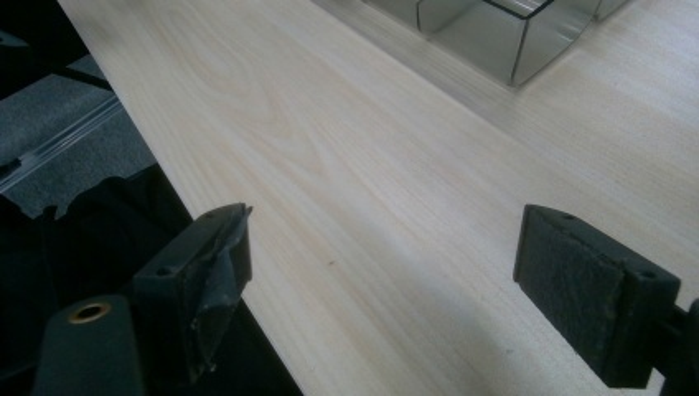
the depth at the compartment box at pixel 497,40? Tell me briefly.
Its depth is about 15.4 cm.

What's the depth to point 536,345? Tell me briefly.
It's 12.5 cm away.

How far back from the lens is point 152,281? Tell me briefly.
It's roughly 6.1 cm from the lens.

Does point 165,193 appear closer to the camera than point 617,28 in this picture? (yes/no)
no

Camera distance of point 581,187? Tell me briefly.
Depth: 14.8 cm.

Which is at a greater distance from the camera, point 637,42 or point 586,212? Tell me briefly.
Point 637,42 is further.

